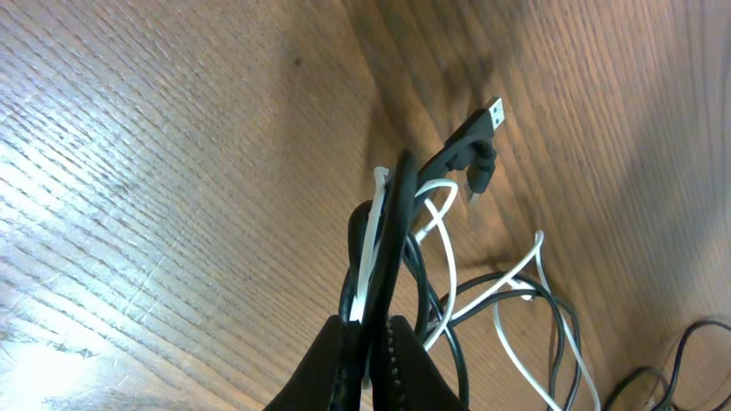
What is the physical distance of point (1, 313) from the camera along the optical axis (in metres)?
0.15

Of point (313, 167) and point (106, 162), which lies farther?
point (313, 167)

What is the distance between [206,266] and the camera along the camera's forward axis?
18.1 cm

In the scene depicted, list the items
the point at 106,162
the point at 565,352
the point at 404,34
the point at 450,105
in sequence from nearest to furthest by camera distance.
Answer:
the point at 106,162 → the point at 404,34 → the point at 450,105 → the point at 565,352

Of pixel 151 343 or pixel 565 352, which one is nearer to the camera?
pixel 151 343

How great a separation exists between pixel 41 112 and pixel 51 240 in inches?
2.07

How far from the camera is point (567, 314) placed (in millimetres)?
310

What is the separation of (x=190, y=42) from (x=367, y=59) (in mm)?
76

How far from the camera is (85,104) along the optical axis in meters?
0.14

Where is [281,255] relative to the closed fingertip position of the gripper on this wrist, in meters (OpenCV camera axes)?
(-0.044, -0.008, 0.099)

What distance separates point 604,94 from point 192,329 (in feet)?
0.94

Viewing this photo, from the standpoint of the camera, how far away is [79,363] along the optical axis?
17.4cm

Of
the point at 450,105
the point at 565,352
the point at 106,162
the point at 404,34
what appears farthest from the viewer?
the point at 565,352

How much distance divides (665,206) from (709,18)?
0.465 feet

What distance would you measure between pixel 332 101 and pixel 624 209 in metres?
0.25

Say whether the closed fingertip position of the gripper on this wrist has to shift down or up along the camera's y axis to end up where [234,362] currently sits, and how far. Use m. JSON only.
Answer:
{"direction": "down", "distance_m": 0.054}

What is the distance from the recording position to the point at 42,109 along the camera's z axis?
0.14m

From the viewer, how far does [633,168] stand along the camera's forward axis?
10.92 inches

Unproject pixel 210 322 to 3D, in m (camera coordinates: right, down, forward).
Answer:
(-0.082, 0.061, 0.192)

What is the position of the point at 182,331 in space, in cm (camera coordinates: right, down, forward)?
(-9.5, 6.4, 18.8)

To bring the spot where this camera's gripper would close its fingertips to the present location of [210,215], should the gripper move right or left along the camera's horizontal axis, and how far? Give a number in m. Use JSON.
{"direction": "left", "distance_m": 0.073}

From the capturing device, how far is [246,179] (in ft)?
0.57

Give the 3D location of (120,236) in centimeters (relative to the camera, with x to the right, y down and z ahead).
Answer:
(-10.9, 1.4, 16.2)

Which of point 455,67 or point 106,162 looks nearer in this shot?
point 106,162

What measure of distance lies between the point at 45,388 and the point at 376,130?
0.656 feet

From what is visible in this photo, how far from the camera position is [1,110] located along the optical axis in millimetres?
133

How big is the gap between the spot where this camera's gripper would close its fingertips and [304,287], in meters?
0.12
